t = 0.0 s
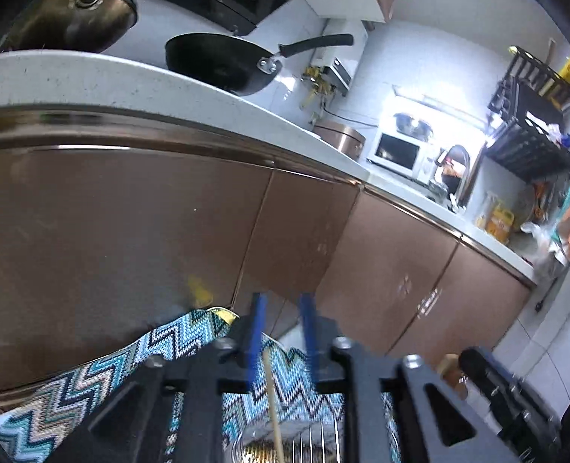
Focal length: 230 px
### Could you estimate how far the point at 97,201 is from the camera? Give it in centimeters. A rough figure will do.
17 centimetres.

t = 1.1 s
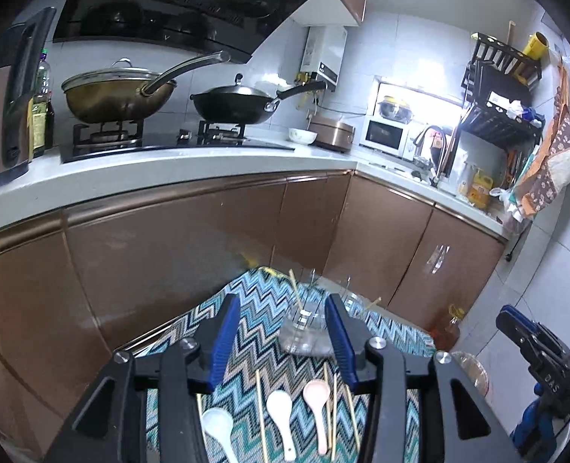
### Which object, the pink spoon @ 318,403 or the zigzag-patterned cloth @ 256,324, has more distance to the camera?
The zigzag-patterned cloth.

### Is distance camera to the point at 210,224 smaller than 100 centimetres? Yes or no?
Yes.

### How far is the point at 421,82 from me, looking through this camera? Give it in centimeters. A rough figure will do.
121 centimetres.

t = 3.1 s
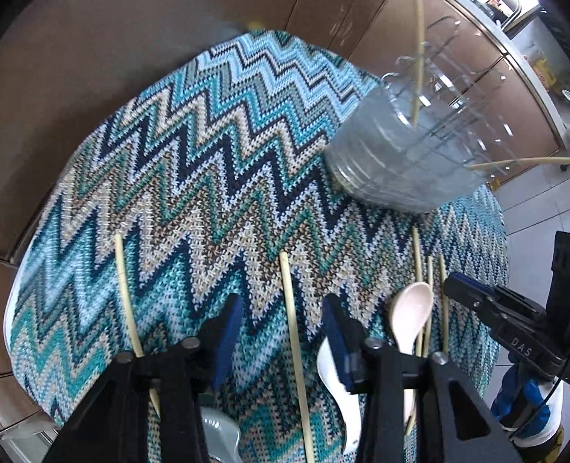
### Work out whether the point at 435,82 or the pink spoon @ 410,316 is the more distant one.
The pink spoon @ 410,316.

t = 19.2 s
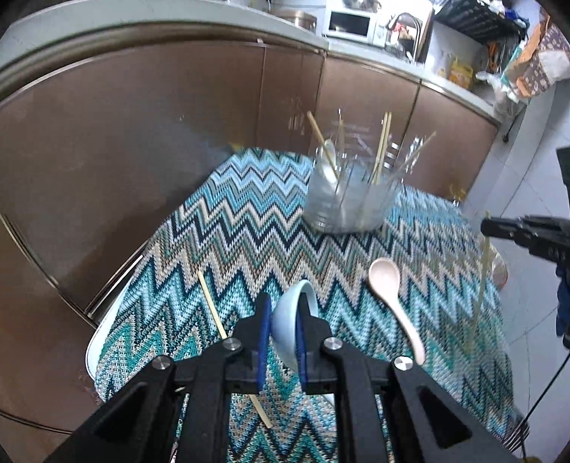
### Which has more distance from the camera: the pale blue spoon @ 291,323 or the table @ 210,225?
The table.

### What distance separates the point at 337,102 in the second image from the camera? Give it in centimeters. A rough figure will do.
157 centimetres.

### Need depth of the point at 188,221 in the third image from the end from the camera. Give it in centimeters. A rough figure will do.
43 centimetres.

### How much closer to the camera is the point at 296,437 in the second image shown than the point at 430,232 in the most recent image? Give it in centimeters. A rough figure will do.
12 centimetres.

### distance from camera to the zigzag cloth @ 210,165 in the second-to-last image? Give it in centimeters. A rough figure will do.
17 centimetres.

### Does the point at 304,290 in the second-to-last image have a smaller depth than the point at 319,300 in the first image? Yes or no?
Yes.

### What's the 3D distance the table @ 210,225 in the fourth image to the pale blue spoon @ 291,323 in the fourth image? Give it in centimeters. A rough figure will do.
27 centimetres.

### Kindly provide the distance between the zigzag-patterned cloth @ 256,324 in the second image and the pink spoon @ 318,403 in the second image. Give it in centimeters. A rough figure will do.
23 centimetres.

